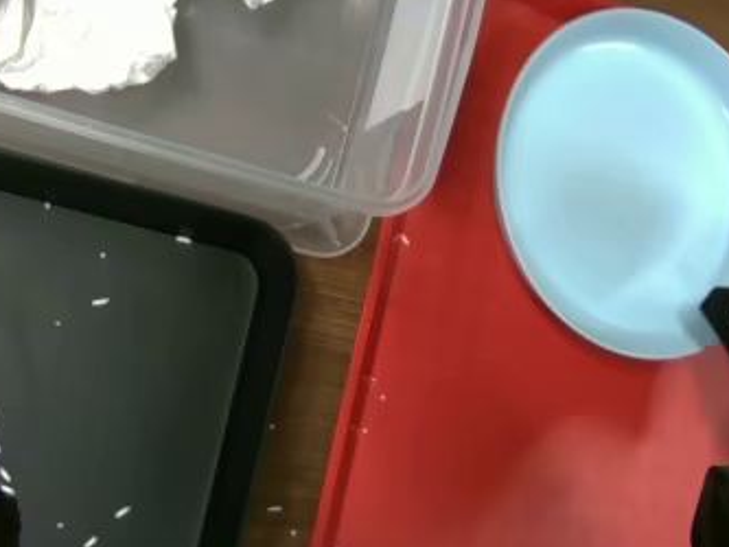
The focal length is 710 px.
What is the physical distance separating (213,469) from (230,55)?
0.19 m

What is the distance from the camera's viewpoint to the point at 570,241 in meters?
0.38

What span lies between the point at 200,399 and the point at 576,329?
18.6 cm

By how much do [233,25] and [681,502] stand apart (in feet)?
1.11

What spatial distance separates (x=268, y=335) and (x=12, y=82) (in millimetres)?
149

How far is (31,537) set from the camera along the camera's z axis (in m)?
0.29

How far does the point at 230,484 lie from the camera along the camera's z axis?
309 mm

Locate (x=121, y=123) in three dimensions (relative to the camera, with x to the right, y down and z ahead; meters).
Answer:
(-0.107, -0.066, 0.308)

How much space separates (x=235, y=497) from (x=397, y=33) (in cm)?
21.8

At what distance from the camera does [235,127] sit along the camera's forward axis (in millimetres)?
324

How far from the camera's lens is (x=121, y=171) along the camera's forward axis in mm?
276

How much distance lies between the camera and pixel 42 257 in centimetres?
29.7

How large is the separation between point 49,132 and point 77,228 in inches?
3.40

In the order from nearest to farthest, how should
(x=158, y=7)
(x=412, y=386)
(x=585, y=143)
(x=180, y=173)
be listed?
1. (x=180, y=173)
2. (x=158, y=7)
3. (x=412, y=386)
4. (x=585, y=143)

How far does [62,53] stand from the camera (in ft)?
0.94

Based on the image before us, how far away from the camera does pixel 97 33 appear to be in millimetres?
289

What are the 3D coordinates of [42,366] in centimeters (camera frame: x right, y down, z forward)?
(-13.4, 3.9, 29.4)

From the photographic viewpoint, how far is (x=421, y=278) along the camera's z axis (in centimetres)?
35.0

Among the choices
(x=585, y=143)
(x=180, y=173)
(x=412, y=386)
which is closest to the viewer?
(x=180, y=173)

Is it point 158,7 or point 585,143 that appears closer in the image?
point 158,7

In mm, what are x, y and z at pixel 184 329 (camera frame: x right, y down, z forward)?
(-79, 24, 313)

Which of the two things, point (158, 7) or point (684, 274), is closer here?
point (158, 7)
